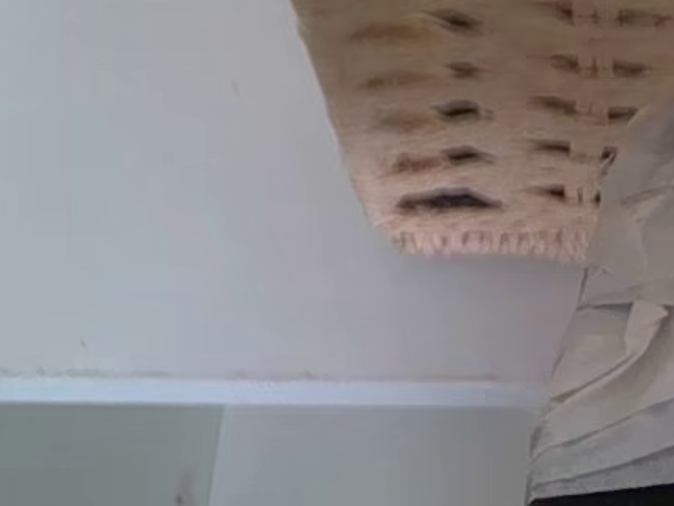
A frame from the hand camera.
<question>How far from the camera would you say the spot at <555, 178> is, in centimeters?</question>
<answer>16.6 centimeters</answer>
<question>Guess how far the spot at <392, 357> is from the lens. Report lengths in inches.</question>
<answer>8.0 inches</answer>
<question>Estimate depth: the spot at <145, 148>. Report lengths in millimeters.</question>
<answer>232 millimeters</answer>
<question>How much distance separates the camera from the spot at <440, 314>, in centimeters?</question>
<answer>20.3 centimeters</answer>
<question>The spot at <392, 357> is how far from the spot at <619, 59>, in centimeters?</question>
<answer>8.7 centimeters</answer>
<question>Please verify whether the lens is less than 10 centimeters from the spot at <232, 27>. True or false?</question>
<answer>false</answer>
